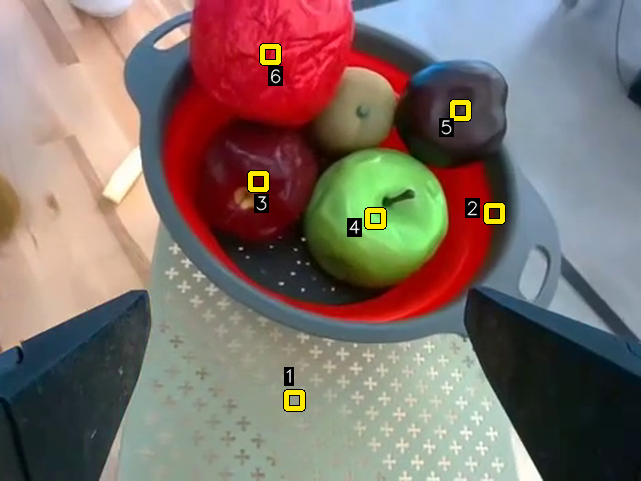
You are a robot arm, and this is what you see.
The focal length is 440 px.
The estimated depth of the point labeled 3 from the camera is 0.217 m.
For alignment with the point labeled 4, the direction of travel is right.
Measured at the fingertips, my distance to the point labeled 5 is 0.156 m.
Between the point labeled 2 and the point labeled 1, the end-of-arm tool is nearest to the point labeled 1.
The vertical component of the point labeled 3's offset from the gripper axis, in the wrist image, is 0.006 m up.
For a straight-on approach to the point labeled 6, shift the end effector 0.014 m left and 0.064 m up.
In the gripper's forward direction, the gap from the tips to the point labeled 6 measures 0.103 m.
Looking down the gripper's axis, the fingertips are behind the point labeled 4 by 0.114 m.
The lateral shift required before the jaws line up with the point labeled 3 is 0.021 m left.
